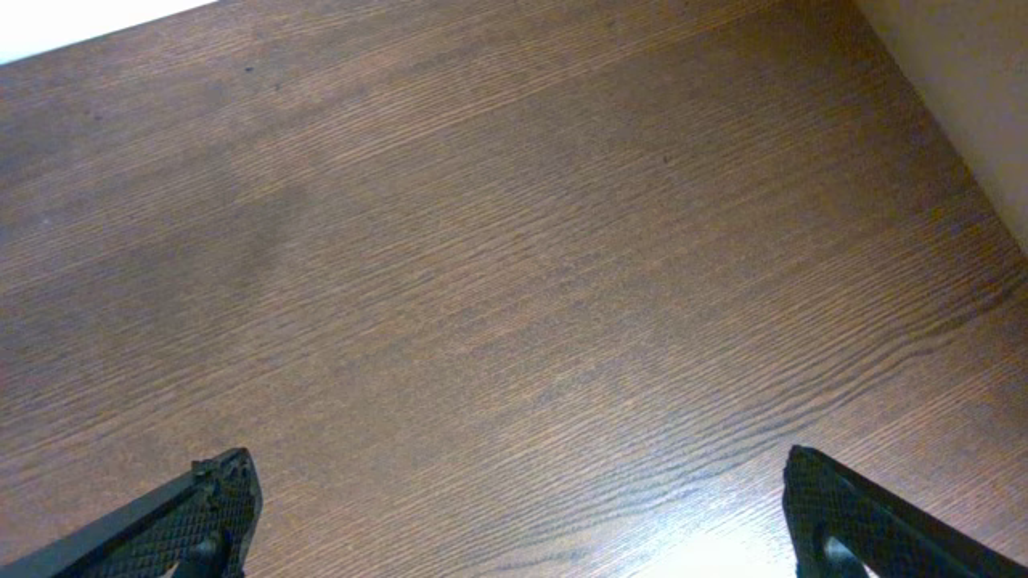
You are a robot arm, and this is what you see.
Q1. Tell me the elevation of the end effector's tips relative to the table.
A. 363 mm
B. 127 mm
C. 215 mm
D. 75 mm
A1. C

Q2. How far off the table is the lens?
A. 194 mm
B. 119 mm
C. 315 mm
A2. C

